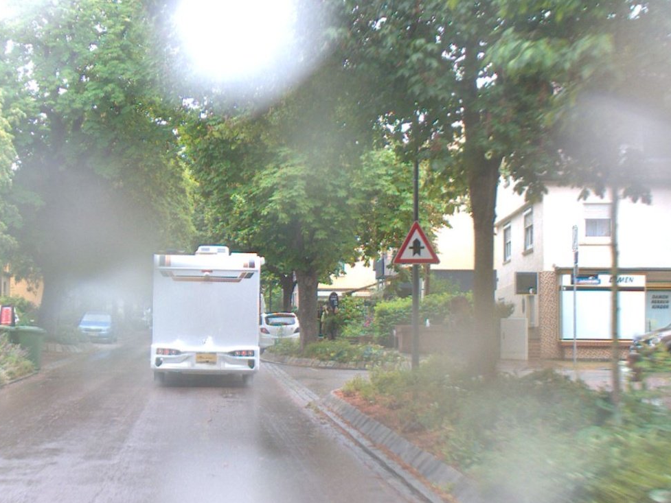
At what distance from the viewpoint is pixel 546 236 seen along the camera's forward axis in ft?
118

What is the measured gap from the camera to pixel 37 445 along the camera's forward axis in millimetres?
12218

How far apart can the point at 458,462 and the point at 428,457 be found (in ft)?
2.42

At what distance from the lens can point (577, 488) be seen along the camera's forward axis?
7319 millimetres

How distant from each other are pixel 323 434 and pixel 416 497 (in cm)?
505

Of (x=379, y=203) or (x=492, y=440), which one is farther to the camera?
(x=379, y=203)

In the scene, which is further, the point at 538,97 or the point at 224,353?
the point at 224,353

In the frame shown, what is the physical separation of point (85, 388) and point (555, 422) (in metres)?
13.6

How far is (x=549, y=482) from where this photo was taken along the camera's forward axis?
7.61 metres

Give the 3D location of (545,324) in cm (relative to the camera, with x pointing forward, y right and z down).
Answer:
(3558, 657, 222)

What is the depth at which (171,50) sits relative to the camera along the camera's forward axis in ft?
49.7

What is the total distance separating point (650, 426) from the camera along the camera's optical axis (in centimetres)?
812

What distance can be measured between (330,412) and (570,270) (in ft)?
63.5

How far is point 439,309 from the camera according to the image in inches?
1711

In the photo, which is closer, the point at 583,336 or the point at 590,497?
the point at 590,497

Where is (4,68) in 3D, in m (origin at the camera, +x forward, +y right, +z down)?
(34.07, -10.31, -5.45)

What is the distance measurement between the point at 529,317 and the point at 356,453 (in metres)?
26.4

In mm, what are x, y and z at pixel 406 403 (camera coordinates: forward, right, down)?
(14488, 919, 1893)

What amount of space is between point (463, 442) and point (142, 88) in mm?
27531

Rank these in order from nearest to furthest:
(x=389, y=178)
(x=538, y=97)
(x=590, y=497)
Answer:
1. (x=590, y=497)
2. (x=538, y=97)
3. (x=389, y=178)

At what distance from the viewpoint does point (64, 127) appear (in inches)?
1522

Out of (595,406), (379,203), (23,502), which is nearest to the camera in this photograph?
(23,502)

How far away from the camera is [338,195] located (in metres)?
30.3
